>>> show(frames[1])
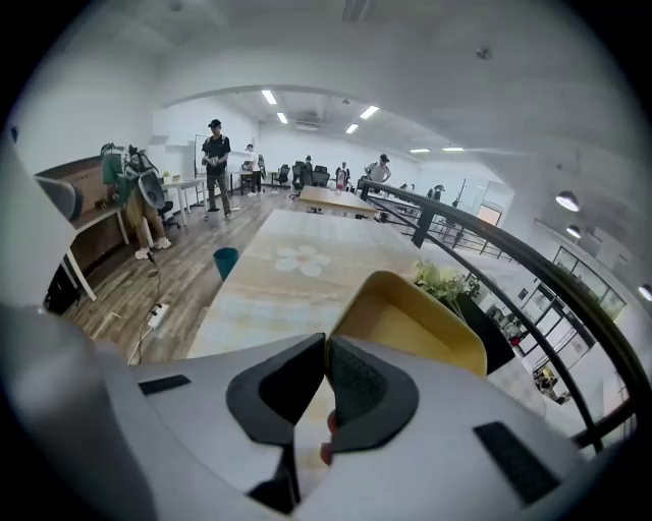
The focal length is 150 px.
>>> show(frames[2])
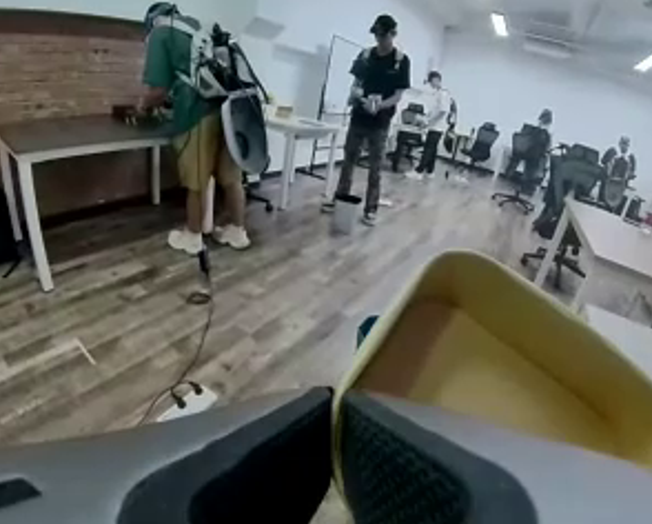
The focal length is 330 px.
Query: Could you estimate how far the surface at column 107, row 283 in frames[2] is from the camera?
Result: It's roughly 1696 millimeters from the lens.
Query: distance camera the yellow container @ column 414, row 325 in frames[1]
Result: It's about 144 millimeters away.
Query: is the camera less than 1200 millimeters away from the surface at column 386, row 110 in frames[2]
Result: nope
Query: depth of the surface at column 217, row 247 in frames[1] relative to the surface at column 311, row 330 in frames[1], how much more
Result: I'd say 1524 millimeters.
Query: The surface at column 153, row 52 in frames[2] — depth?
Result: It's about 1460 millimeters away.
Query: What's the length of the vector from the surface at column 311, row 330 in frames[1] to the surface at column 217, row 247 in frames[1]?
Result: roughly 2128 millimeters
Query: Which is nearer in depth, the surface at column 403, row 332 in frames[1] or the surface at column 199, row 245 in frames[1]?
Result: The surface at column 403, row 332 in frames[1], I think.
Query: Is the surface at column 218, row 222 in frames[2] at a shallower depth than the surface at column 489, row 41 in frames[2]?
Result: yep
